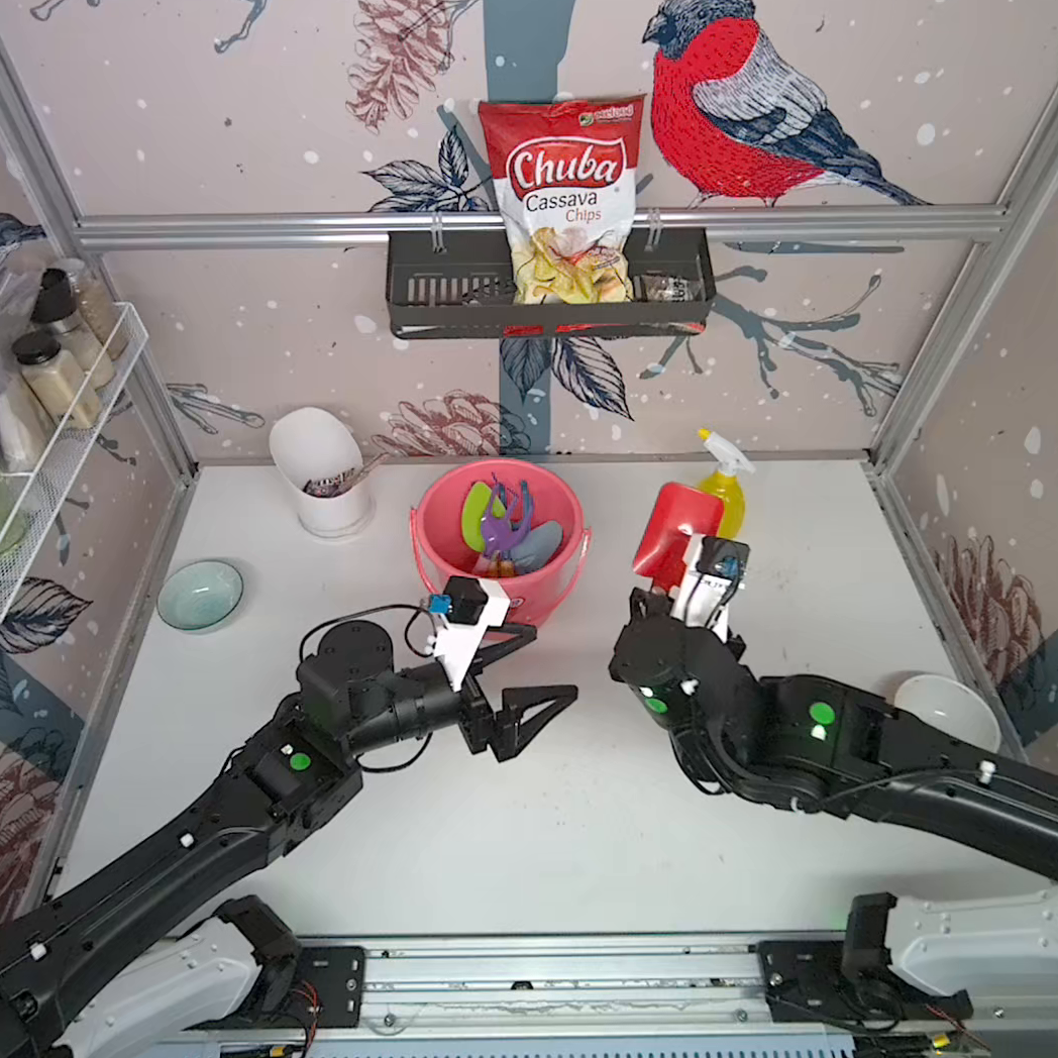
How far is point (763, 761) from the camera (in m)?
0.48
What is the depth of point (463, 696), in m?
0.61
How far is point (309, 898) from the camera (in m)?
0.81
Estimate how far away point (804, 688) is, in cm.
49.7
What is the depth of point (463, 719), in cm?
63.5
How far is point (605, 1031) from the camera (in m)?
0.72
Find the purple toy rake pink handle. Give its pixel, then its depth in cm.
(507, 519), 98.3 cm
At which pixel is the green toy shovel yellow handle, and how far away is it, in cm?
(471, 513), 99.8 cm
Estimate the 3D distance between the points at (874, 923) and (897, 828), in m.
0.26
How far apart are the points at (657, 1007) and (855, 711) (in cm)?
44.7
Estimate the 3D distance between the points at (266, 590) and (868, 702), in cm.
83.6
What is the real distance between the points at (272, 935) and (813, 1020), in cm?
50.5
